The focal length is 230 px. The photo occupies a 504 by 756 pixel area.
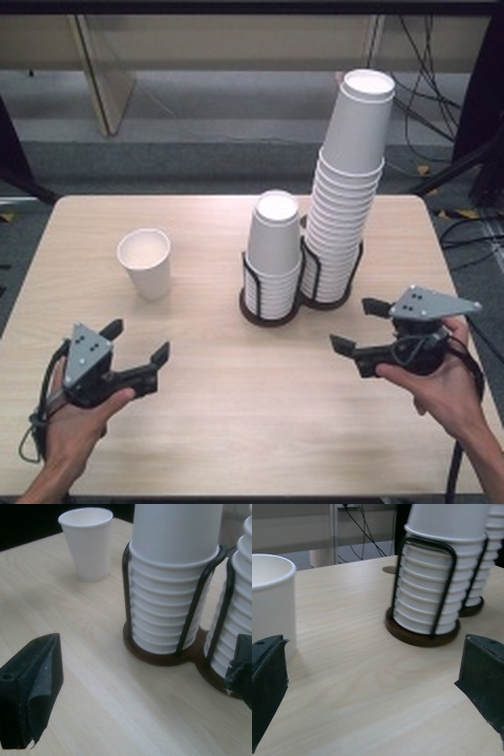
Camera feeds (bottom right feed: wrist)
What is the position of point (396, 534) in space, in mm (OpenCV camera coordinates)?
(118, -631, 1529)

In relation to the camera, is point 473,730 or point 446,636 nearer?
point 473,730

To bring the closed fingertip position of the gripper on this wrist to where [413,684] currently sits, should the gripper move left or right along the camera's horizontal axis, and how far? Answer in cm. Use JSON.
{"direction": "right", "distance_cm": 3.9}

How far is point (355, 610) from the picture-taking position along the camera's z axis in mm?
368

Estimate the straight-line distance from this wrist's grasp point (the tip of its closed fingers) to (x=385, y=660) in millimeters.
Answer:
169

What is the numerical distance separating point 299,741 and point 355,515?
1.716m

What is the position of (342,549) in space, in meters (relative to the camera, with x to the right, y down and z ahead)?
(-0.272, -0.615, 1.724)

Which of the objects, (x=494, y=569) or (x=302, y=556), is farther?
(x=302, y=556)

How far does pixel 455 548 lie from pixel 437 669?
0.442 feet

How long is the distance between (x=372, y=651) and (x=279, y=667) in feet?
0.690

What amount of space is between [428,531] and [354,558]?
5.405ft

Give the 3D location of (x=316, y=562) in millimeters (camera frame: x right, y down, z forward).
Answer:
(-460, -505, 1662)

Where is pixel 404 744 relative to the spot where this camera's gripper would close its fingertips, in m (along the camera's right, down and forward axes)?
(0.024, 0.091, 0.084)

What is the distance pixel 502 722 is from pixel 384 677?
18.4 centimetres

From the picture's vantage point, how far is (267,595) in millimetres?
191

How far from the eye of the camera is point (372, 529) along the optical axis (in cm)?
175.5

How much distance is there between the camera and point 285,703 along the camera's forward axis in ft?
0.717

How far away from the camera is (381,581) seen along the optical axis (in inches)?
18.36

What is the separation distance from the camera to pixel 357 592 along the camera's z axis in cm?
41.8

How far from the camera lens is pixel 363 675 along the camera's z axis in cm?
25.8

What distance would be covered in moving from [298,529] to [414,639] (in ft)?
4.838

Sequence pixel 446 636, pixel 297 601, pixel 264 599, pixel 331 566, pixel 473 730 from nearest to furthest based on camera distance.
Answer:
pixel 264 599
pixel 473 730
pixel 446 636
pixel 297 601
pixel 331 566

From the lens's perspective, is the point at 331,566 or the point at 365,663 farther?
the point at 331,566

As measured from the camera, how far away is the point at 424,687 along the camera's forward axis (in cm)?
25.2

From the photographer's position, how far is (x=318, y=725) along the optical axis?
203 millimetres

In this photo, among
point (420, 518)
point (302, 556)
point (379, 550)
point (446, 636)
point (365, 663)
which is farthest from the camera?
point (379, 550)

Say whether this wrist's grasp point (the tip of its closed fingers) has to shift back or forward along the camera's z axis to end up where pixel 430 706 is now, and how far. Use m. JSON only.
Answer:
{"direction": "forward", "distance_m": 0.120}
